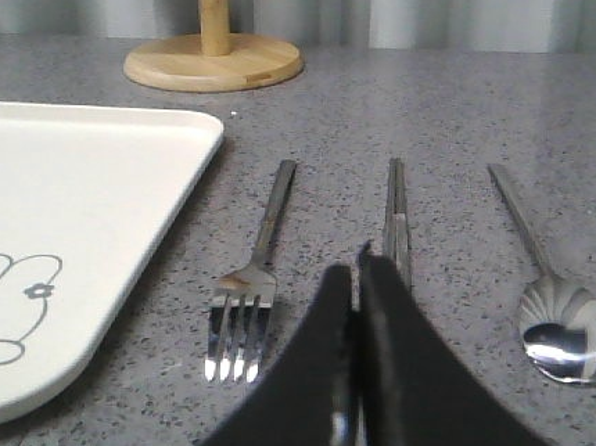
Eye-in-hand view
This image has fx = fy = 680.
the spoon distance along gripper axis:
12 cm
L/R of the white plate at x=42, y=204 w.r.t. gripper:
left
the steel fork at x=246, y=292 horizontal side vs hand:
left
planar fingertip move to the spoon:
right 8 cm / down 9 cm
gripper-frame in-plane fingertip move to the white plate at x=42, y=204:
left 16 cm / down 9 cm
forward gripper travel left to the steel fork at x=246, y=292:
13 cm
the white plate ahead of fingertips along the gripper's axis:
22 cm
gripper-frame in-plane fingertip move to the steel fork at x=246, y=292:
left 4 cm / down 8 cm
